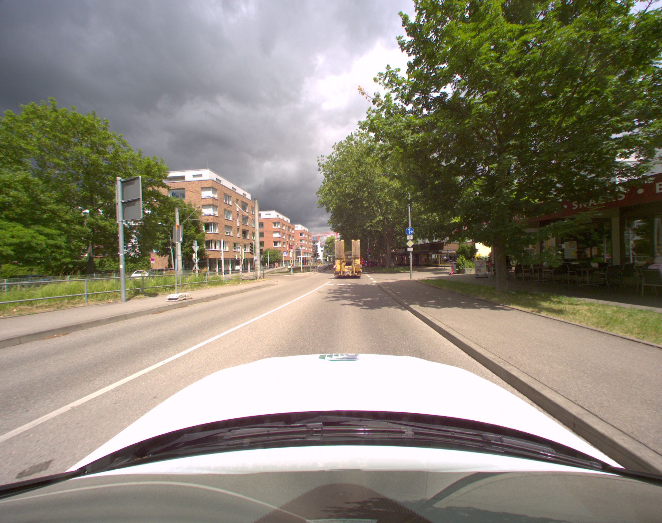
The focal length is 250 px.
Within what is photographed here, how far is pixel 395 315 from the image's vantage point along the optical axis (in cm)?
698

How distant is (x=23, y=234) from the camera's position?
1482cm

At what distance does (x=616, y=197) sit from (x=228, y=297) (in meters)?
14.5

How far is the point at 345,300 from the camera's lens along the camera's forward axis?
384 inches

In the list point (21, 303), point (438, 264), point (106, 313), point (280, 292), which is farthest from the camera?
point (438, 264)

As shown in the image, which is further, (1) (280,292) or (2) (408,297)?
(1) (280,292)

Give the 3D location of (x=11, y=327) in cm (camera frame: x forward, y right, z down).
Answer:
(555, -727, 149)

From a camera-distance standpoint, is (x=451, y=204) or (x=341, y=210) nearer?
(x=451, y=204)

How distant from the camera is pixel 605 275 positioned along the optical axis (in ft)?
31.2

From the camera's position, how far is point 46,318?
641cm

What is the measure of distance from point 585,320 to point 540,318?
0.72 metres

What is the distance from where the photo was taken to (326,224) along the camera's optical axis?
1307 inches

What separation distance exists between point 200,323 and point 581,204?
13.2 meters

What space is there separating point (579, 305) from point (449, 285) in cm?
522

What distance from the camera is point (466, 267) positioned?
69.6ft

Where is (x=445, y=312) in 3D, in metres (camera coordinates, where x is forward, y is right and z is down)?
(6.45, 2.87, 1.34)

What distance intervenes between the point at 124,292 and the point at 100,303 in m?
2.06

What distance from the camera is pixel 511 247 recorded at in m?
8.07

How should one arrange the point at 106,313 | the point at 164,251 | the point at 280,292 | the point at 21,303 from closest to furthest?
the point at 106,313 → the point at 21,303 → the point at 280,292 → the point at 164,251

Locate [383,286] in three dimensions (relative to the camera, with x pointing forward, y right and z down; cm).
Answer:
(1361, 265, 146)

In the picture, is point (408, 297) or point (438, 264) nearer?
point (408, 297)

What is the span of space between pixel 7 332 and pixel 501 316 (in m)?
10.6

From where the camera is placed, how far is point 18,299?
7.55 m
